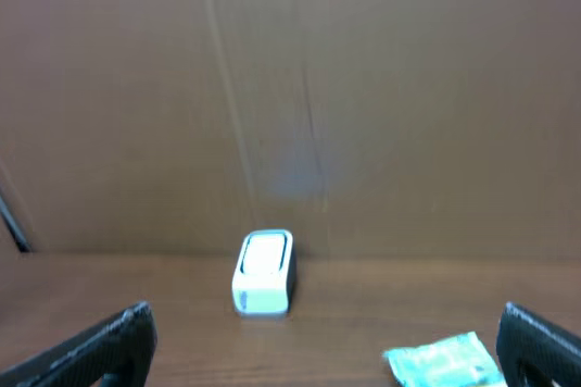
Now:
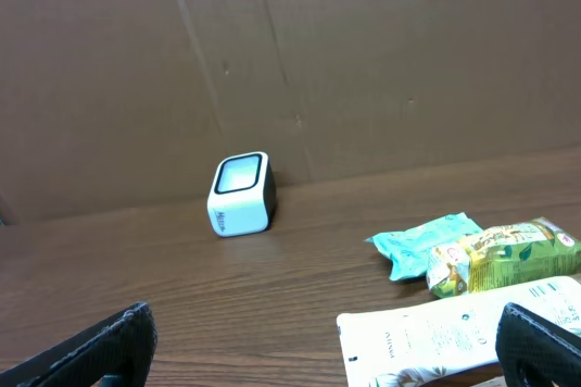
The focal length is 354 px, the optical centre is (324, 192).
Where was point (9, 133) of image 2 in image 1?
[49, 171]
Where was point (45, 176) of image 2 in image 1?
[75, 213]
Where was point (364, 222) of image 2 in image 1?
[378, 321]
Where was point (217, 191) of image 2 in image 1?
[243, 271]
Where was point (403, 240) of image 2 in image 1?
[416, 362]
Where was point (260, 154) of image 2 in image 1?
[285, 235]
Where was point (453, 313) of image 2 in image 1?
out of view
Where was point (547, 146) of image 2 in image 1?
[559, 258]
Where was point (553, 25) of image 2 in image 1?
[575, 156]
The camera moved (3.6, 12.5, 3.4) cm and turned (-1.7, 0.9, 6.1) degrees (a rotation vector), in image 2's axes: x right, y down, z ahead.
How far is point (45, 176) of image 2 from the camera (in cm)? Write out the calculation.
In image 1: (75, 213)
Lens distortion: small
Corrected for the turn = (75, 213) rotated by (1.7, -0.9, -6.1) degrees = (70, 230)
Parallax in y = 230 − 176 = 54 px
Pixels from centre = 230 − 192 = 38 px
Depth = (focal length × move down − pixels from centre × move ahead) ÷ parallax = (354 × 12.5 − 38 × 3.4) ÷ 54 = (4425 − 129.2) ÷ 54 = 4295.8 ÷ 54 = 79.6 cm
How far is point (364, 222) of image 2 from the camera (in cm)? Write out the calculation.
In image 1: (378, 321)
Lens distortion: small
Corrected for the turn = (378, 321) rotated by (1.7, -0.9, -6.1) degrees = (384, 303)
Parallax in y = 303 − 222 = 81 px
Pixels from centre = 303 − 192 = 111 px
Depth = (focal length × move down − pixels from centre × move ahead) ÷ parallax = (354 × 12.5 − 111 × 3.4) ÷ 81 = (4425 − 377.4) ÷ 81 = 4047.6 ÷ 81 = 50.0 cm
